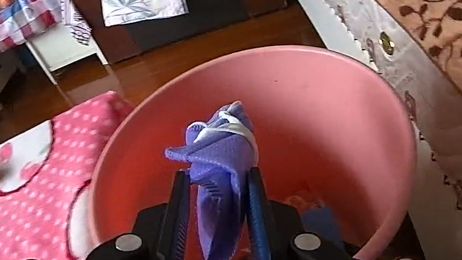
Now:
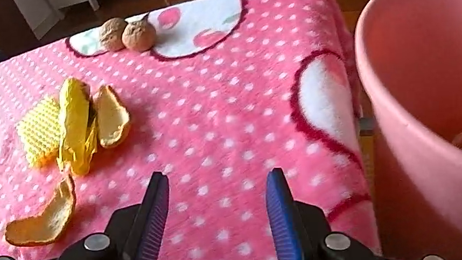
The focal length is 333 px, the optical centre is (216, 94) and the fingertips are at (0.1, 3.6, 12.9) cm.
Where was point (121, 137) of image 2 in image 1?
out of view
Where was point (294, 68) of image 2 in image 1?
[71, 199]
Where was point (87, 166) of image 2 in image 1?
out of view
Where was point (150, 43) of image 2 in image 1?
out of view
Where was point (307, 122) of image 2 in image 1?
[70, 249]
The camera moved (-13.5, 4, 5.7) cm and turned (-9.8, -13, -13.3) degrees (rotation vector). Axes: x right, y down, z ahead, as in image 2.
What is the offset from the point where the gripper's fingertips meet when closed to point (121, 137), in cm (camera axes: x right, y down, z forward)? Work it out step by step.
Match in image 1: out of view, so can't triangulate
Estimated depth ≈ 24.0 cm
Right of the camera ≈ -7.2 cm
Down from the camera ≈ 3.2 cm
Offset = (right, down, depth) − fingertips = (-7.2, 3.2, 24.0) − (0.1, 3.6, 12.9) = (-7.3, -0.4, 11.1) cm
Would closing now pinch that exact spot? no
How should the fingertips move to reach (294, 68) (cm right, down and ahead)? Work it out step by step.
Match in image 1: (71, 199)
Lens distortion: too large to triangulate
Estimated depth ≈ 24.1 cm
Right of the camera ≈ 5.8 cm
Down from the camera ≈ -1.9 cm
Offset = (right, down, depth) − fingertips = (5.8, -1.9, 24.1) − (0.1, 3.6, 12.9) = (5.7, -5.5, 11.2) cm
Would closing now pinch that exact spot? no
